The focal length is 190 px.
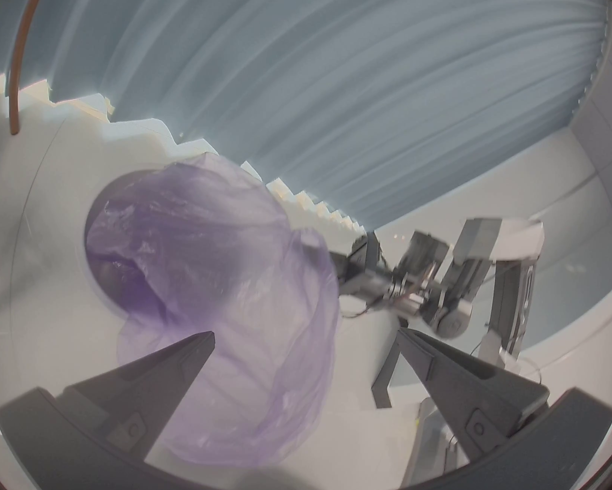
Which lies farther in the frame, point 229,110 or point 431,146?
point 431,146

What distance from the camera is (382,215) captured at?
1650 mm

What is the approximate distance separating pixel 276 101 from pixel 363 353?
1162 mm

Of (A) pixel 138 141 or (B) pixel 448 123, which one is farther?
(B) pixel 448 123

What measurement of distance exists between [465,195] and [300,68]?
6.023 feet

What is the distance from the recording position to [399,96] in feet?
1.704

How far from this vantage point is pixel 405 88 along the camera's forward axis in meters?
0.489

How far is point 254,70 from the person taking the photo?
38.4 cm

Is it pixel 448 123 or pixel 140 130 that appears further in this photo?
pixel 448 123

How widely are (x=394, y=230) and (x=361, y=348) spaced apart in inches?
51.89

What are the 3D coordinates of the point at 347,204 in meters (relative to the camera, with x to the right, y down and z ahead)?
(0.274, -0.267, 1.260)

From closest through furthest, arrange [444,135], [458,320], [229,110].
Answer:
1. [458,320]
2. [229,110]
3. [444,135]

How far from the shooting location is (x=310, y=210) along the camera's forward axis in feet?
3.663

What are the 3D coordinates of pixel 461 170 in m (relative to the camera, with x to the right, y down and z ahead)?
(1.195, -0.552, 1.177)

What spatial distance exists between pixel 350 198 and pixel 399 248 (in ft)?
3.236

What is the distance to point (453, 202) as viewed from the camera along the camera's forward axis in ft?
5.053

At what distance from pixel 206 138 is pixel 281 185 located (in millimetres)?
435

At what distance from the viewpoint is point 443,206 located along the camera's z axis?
1.593m

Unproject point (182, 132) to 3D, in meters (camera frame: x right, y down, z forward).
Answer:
(-0.366, -0.333, 0.460)

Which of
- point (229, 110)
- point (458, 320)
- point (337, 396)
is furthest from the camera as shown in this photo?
point (337, 396)

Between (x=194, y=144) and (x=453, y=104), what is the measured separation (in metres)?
1.074

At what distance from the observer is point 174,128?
45.9 centimetres

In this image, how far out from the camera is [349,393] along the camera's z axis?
0.694 m
